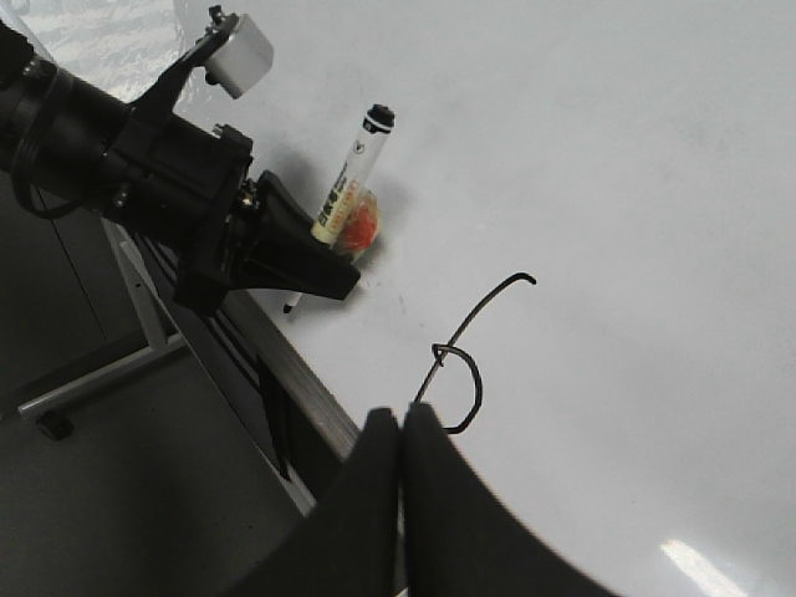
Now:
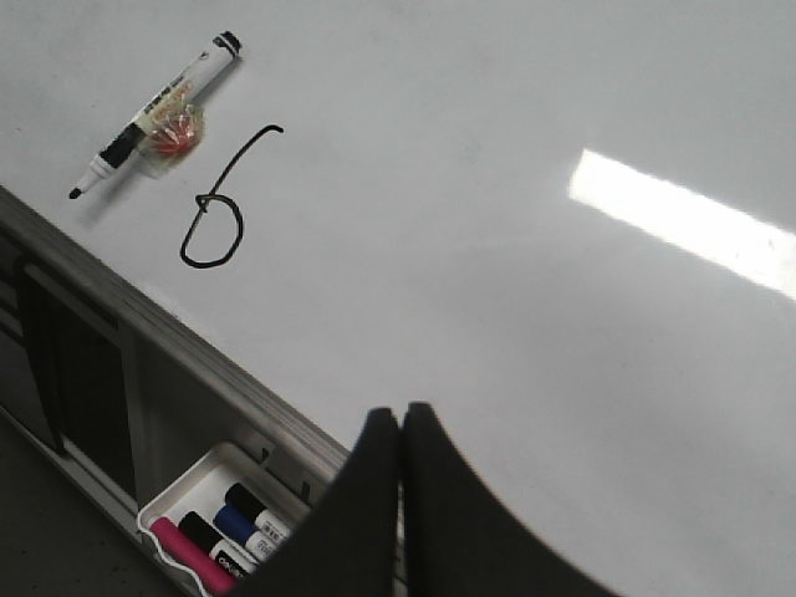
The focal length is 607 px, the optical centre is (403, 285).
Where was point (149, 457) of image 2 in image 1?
hidden
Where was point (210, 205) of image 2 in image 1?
[447, 359]
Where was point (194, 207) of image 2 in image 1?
[429, 355]
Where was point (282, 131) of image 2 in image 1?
[535, 282]
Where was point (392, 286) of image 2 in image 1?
[666, 519]
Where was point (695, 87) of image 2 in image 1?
out of view
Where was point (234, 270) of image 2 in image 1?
[472, 442]
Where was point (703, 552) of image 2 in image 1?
out of view
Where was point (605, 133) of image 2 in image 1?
out of view
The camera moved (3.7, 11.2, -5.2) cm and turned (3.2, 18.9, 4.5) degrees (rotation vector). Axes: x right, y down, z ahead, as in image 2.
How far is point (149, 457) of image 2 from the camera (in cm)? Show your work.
In image 1: hidden, so can't triangulate
Depth: about 51.6 cm
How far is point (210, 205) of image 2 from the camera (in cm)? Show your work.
In image 1: (447, 359)
Lens distortion: small
Corrected for the turn = (447, 359) rotated by (-3.2, -18.9, -4.5) degrees = (250, 401)
Shift in y = 401 - 205 = 196 px
Pixels from centre = 401 - 285 = 116 px
Depth = (focal length * move down - pixels from centre * move ahead) / shift = (607 * 11.2 - 116 * (-5.2)) / 196 = (6798.4 - (-603.2)) / 196 = 7401.6 / 196 = 37.8 cm
